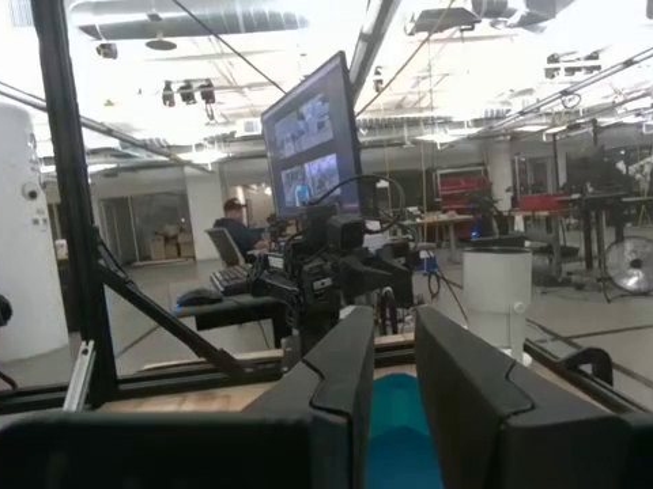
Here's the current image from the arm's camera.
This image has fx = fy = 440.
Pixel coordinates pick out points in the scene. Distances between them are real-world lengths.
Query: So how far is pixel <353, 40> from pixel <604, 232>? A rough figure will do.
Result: Roughly 9 feet.
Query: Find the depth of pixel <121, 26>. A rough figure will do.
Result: Roughly 11 feet.
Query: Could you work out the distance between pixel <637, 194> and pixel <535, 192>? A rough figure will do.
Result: Roughly 3 feet.
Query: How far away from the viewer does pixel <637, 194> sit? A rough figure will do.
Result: Roughly 13 feet.
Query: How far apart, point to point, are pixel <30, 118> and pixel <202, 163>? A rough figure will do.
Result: Roughly 5 feet.
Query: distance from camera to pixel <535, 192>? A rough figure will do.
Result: Roughly 13 feet.
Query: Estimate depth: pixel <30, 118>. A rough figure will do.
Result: Roughly 12 feet.
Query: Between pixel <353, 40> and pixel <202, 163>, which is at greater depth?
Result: Pixel <202, 163>.
